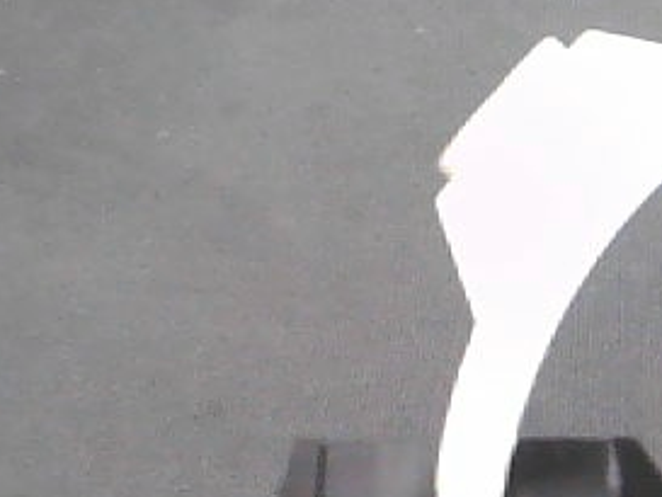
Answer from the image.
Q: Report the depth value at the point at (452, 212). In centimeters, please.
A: 14.4 cm.
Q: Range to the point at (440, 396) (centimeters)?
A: Close to 49.1 cm.
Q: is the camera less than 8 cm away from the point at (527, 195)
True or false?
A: False
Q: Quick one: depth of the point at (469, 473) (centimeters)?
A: Approximately 10.0 cm.
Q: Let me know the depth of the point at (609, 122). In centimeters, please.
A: 12.5 cm, roughly.
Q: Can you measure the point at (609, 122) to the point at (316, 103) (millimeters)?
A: ~544 mm
